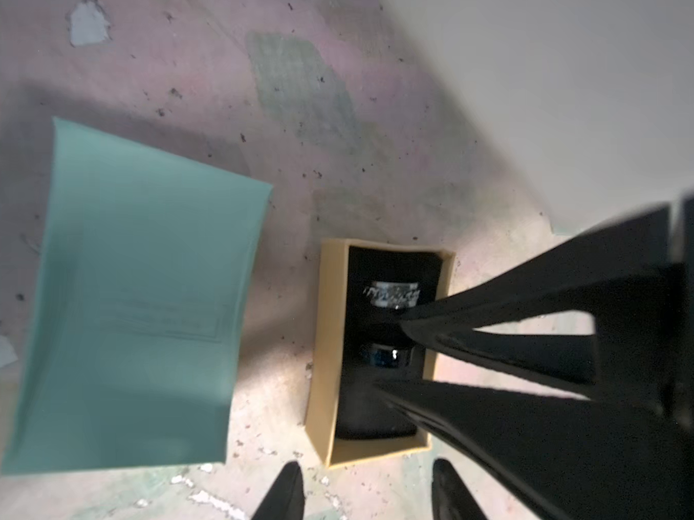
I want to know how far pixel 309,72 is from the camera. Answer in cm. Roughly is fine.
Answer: Its depth is about 13 cm.
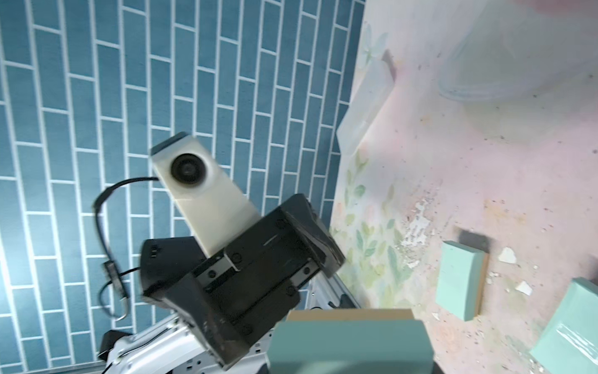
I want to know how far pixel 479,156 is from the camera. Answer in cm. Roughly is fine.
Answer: Its depth is about 33 cm.
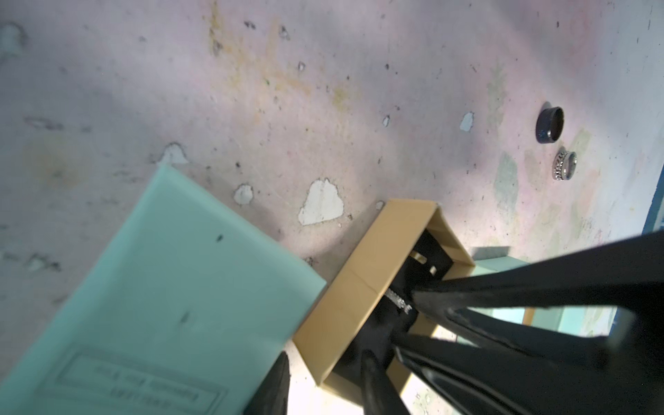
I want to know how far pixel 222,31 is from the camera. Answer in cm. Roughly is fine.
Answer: Its depth is about 7 cm.
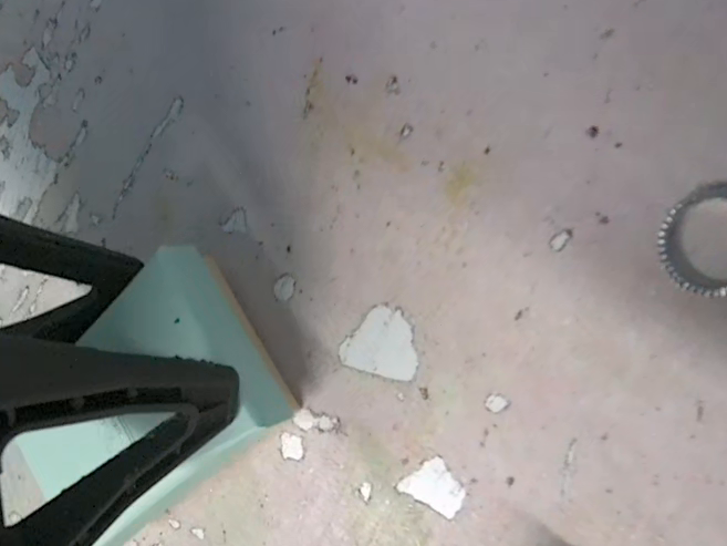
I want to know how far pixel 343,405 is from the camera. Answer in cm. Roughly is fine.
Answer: Its depth is about 20 cm.
